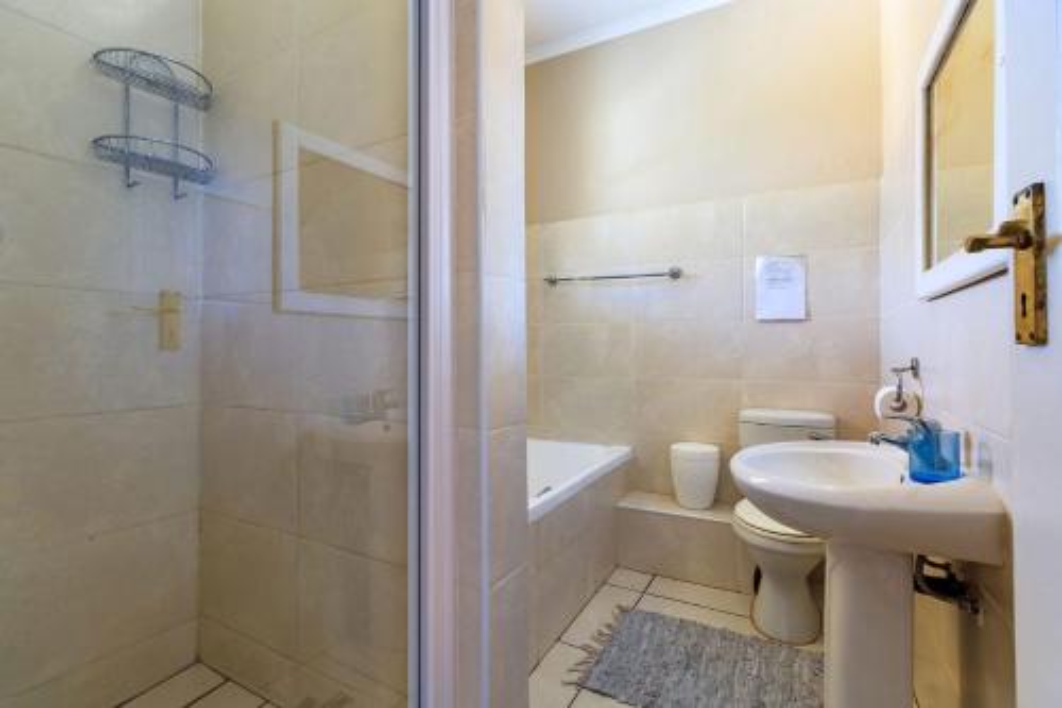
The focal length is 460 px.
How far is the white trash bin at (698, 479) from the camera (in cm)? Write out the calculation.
Endpoints: (694, 441), (694, 510)
True span: about 31.9 cm
Apparent span = 510 - 441 = 69 px
Depth = focal length * true span / apparent span = 460 * 31.9 / 69 = 212.7 cm
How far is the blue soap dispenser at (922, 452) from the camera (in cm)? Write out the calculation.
Endpoints: (870, 440), (961, 440)
True span: about 19.1 cm
Apparent span = 961 - 870 = 91 px
Depth = focal length * true span / apparent span = 460 * 19.1 / 91 = 96.5 cm
